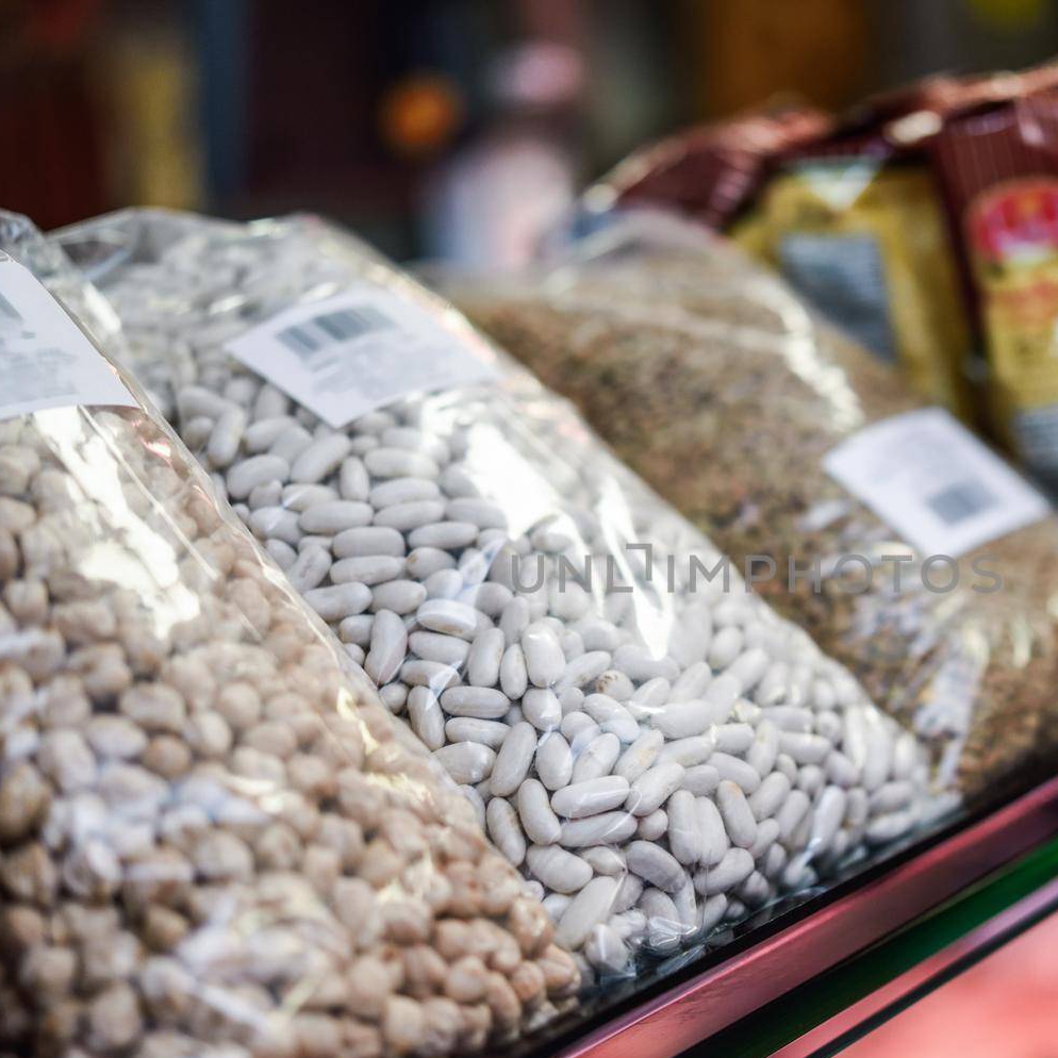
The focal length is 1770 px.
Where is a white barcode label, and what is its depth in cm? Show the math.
Position in the image: (360, 352)
Opposite edges: (227, 349), (493, 356)
Size in the image = √((493 - 227)² + (356 - 349)²) = 266 px
Physical size ≈ 6.0 cm
Depth = focal length · physical size / size in the image = 1770 · 6.0 / 266 = 39.9 cm
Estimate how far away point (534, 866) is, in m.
0.35
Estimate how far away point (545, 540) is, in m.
0.38
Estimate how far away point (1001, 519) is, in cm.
46.4
